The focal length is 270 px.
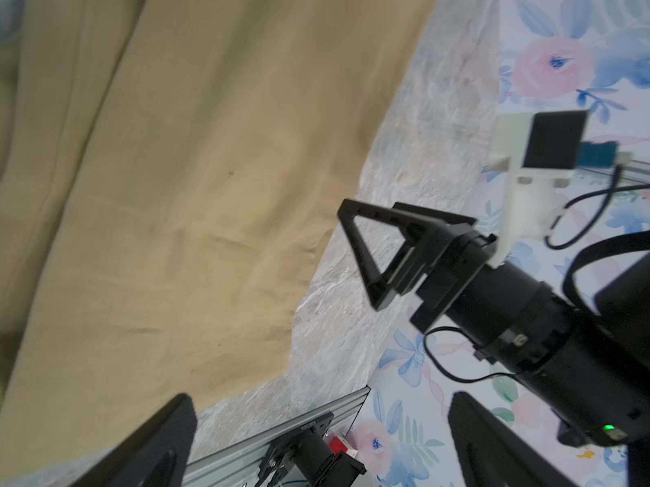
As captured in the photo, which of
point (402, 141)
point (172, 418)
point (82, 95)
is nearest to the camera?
point (172, 418)

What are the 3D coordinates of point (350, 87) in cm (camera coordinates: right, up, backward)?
(2.1, 12.1, -22.9)

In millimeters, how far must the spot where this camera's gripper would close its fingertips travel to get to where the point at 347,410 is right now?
671

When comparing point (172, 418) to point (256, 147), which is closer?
point (172, 418)

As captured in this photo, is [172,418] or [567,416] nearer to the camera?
[172,418]

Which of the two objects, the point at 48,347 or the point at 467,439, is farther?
the point at 48,347

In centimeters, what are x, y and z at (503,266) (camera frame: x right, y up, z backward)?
(11.3, -1.4, -17.4)

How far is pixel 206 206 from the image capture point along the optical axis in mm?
176

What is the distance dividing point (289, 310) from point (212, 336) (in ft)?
0.31

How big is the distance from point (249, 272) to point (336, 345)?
282 millimetres

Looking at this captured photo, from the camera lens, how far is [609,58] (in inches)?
16.81

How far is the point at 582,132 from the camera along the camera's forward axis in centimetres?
14.7

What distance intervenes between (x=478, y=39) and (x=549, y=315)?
0.42m

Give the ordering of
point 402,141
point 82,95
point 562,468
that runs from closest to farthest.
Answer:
point 82,95 → point 402,141 → point 562,468

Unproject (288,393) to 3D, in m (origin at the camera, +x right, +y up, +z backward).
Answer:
(-0.054, -0.210, -0.402)

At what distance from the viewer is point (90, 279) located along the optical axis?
141 mm

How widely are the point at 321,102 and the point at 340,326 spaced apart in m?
0.32

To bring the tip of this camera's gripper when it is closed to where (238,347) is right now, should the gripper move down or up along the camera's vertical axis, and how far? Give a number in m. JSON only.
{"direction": "down", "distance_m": 0.039}

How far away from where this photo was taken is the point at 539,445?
0.56 metres

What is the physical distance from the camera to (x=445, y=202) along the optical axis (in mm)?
591

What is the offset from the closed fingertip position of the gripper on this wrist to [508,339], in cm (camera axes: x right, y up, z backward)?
(11.2, -0.2, -7.1)

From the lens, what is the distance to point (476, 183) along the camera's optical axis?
0.73 meters

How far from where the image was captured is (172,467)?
0.08 meters

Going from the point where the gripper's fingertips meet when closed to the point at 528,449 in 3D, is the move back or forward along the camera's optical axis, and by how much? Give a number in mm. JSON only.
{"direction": "back", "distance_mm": 28}

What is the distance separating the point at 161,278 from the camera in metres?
0.17

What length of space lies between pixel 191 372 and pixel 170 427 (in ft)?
0.52

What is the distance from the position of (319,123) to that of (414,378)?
68.6 centimetres
